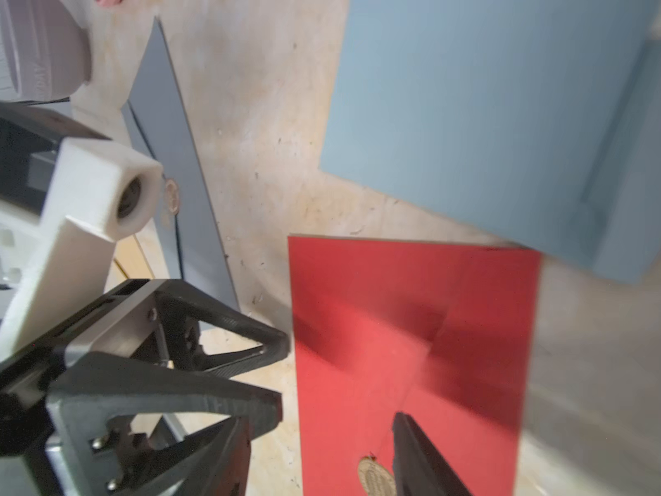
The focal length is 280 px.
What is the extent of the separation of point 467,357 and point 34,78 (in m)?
0.442

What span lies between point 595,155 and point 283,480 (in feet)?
0.771

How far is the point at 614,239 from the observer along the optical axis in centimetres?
7.2

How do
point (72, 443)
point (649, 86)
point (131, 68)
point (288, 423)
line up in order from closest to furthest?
point (649, 86)
point (72, 443)
point (288, 423)
point (131, 68)

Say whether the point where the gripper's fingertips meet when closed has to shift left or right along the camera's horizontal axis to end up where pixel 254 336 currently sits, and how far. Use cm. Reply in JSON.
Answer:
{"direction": "left", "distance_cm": 4.0}

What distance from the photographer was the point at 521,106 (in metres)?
0.080

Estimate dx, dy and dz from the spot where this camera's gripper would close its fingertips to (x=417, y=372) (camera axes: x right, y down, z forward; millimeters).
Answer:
(37, -8, 19)

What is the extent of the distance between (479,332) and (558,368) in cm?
2.2

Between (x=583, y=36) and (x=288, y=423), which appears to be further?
(x=288, y=423)

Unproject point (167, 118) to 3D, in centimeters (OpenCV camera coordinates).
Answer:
(-12.8, -9.4, 21.8)

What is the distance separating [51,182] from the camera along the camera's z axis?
3.36 inches

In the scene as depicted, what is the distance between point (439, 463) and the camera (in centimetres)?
6.9

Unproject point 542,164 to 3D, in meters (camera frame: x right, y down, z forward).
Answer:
(0.058, -0.021, 0.079)

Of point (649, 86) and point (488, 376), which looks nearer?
point (649, 86)

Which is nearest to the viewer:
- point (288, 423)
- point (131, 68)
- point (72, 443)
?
point (72, 443)

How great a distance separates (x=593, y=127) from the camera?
7.2 cm

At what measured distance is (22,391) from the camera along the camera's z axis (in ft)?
0.276

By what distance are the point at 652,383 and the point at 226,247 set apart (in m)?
0.199

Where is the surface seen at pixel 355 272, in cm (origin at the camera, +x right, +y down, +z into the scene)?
(1.1, 1.1, 12.4)

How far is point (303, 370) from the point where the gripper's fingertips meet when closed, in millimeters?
67

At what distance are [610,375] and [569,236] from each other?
3.6cm

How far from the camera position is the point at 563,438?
0.275 feet

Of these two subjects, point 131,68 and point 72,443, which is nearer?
point 72,443

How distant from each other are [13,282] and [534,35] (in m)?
0.184

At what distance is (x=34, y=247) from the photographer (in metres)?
0.091

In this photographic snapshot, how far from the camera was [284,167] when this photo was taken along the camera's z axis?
14.4 centimetres

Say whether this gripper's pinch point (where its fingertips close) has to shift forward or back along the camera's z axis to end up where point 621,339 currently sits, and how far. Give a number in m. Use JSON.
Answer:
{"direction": "back", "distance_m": 0.019}
